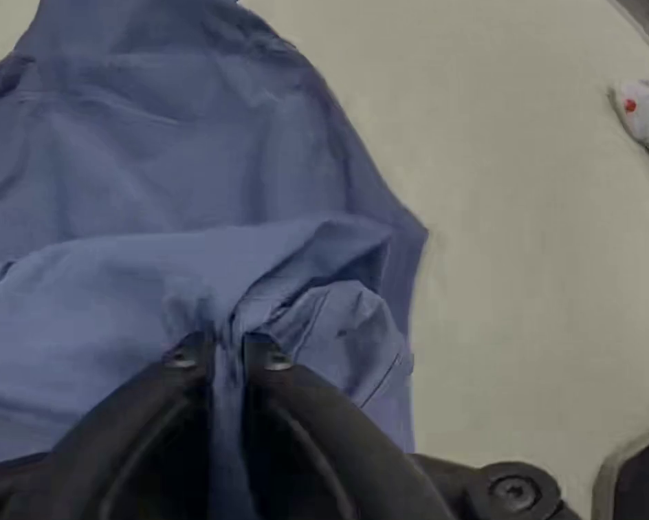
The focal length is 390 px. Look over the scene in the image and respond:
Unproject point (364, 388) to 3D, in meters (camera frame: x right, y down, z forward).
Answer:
(0.019, 0.056, 0.167)

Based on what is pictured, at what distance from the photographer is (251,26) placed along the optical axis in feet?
0.76

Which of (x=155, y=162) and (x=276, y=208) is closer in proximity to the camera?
(x=276, y=208)

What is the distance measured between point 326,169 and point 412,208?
0.206ft

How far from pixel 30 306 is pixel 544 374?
26.0 cm

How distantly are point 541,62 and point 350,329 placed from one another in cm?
31.8

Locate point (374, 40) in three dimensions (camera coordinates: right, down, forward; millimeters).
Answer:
(48, -172, 282)

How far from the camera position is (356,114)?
0.25m

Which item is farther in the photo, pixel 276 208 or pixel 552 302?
pixel 552 302

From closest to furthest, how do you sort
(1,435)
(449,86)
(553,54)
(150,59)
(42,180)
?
1. (1,435)
2. (42,180)
3. (150,59)
4. (449,86)
5. (553,54)

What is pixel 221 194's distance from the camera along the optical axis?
195 millimetres

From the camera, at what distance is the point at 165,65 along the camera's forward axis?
0.21 meters

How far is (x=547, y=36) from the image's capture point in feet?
1.08

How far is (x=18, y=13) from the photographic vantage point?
249 mm

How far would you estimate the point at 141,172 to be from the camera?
0.20 metres

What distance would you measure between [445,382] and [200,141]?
190 mm

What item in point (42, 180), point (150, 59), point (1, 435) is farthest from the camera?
point (150, 59)

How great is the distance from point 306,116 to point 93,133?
0.14 meters

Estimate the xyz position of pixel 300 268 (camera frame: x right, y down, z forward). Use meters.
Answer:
(-0.009, 0.003, 0.151)

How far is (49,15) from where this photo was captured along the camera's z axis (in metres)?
0.18

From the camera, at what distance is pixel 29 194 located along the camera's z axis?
18.2 centimetres

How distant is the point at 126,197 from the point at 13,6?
321mm

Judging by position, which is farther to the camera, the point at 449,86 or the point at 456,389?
the point at 449,86
